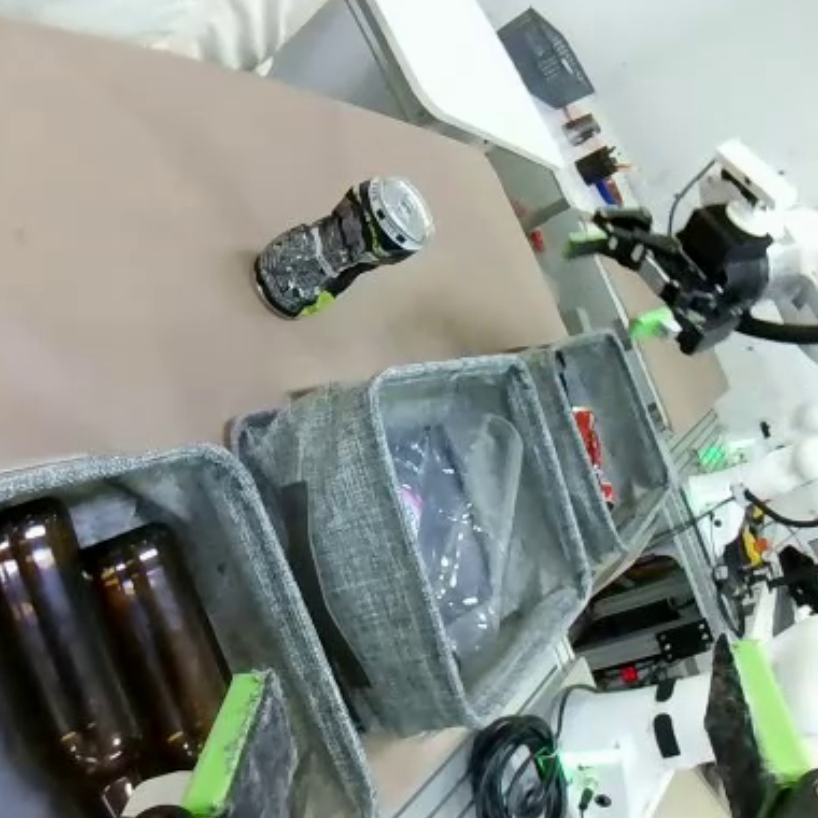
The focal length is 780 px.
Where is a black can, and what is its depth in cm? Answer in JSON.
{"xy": [379, 224], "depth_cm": 48.7}
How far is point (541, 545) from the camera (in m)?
0.67
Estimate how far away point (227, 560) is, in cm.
39.1
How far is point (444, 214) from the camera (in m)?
0.88
